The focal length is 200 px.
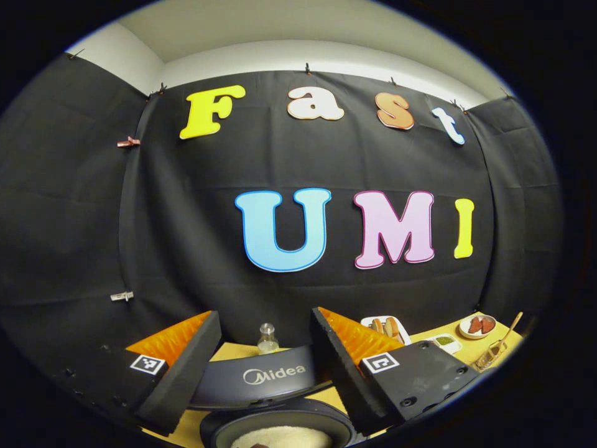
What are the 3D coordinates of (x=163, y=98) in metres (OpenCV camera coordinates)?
(-0.685, -0.806, 0.680)

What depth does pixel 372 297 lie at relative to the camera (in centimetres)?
65.4

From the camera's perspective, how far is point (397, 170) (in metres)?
0.725

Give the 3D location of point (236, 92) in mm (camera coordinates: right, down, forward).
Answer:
(-256, -709, 705)

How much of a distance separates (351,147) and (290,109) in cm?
31.7

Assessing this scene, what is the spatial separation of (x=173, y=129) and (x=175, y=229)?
0.532 meters

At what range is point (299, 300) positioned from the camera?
0.640 meters

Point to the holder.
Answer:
(490,356)

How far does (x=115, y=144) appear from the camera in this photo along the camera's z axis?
51.0 centimetres

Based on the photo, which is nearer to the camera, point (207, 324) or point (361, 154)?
point (207, 324)

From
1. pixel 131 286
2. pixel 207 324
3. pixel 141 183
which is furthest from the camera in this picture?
pixel 141 183

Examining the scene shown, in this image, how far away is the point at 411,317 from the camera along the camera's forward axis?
0.650m

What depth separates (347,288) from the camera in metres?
0.655

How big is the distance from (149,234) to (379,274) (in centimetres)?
89.7

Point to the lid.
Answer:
(275, 375)

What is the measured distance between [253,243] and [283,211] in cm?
16.1

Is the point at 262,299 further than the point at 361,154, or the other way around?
the point at 361,154

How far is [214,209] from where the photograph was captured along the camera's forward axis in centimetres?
66.4

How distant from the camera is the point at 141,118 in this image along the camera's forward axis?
25.14 inches
